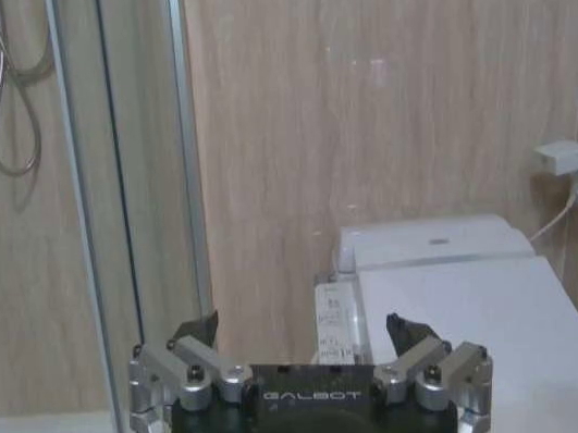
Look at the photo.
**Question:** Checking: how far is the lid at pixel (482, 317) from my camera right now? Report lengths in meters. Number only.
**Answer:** 0.636

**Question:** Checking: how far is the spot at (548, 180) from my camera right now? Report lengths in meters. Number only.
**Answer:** 1.013

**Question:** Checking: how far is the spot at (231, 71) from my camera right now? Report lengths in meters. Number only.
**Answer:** 0.959

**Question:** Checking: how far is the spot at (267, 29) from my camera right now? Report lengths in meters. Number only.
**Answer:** 0.939

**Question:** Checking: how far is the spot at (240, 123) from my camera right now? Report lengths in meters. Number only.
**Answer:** 0.982

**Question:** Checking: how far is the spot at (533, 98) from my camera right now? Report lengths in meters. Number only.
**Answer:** 0.974

